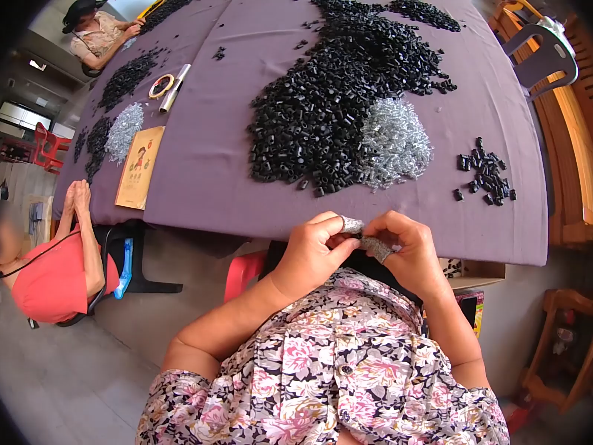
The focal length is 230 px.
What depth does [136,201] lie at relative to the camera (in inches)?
17.50

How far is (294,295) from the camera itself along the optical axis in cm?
26.1

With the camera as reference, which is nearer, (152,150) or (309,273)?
(309,273)

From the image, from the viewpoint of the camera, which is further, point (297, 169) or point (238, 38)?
point (238, 38)

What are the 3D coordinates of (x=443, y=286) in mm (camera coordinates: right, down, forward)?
(187, 79, 237)

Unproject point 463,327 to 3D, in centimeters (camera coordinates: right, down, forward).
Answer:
(24.3, 15.0, 23.8)

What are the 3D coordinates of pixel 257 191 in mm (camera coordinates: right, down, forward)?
(-64, -51, 374)

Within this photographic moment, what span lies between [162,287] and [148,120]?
0.776m

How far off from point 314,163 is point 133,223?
680mm

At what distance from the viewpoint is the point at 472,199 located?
312 millimetres

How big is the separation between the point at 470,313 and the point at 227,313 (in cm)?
86.2

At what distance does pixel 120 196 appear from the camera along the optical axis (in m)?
0.466

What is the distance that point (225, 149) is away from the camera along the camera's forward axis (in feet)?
1.297

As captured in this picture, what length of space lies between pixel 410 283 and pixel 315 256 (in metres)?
0.123

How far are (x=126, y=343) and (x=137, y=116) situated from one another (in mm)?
1244

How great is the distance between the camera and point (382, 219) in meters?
0.261

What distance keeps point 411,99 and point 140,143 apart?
0.640m

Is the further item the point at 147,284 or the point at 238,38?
the point at 147,284

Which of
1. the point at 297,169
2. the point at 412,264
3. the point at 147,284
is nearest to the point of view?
the point at 412,264

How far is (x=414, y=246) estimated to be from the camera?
0.761 feet

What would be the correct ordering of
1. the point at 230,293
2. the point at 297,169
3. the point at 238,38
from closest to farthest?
the point at 297,169 → the point at 230,293 → the point at 238,38

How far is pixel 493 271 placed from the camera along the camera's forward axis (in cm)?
72.0

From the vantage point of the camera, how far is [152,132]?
1.518 ft
